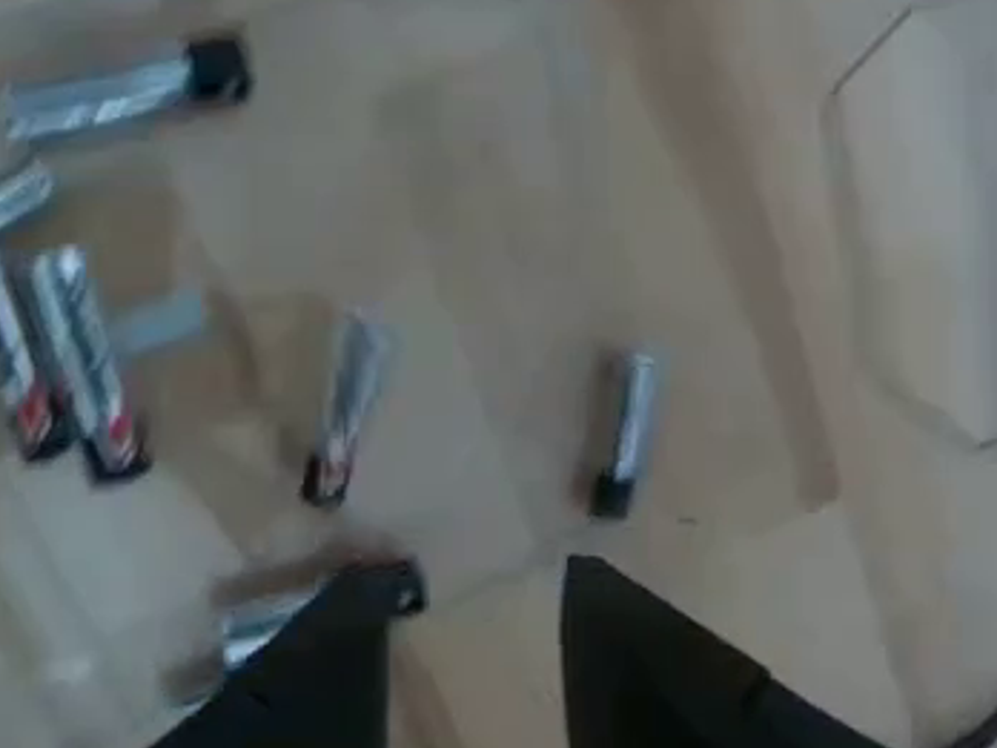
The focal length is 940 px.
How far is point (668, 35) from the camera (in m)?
0.224
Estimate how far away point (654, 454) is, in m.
0.247
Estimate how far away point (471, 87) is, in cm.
21.4
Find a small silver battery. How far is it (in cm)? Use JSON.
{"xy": [199, 78], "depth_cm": 19.3}
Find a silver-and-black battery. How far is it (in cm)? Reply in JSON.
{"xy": [78, 339], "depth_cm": 20.1}
